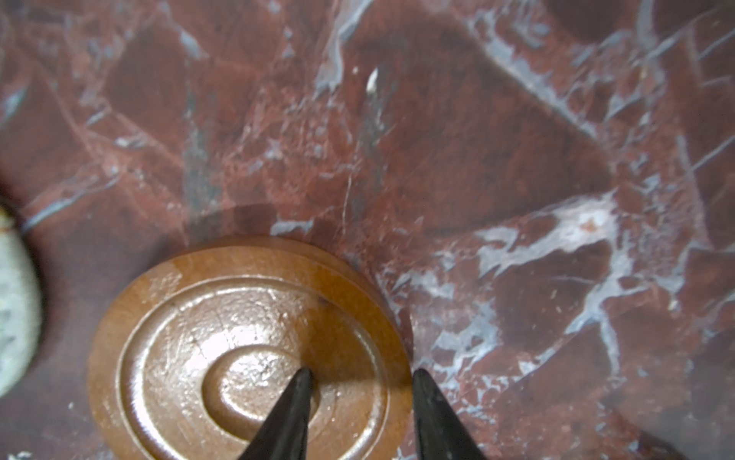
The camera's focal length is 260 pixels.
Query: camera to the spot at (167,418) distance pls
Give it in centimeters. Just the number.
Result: 9.0
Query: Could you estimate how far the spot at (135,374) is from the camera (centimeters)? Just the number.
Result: 8.4
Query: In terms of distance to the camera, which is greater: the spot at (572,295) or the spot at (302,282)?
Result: spot at (572,295)
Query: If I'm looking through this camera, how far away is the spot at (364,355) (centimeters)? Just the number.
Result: 8.6
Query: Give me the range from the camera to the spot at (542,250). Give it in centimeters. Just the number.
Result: 9.4
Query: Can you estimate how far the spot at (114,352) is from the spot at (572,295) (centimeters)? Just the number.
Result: 15.9
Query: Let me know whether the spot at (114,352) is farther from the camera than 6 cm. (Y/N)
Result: Y.
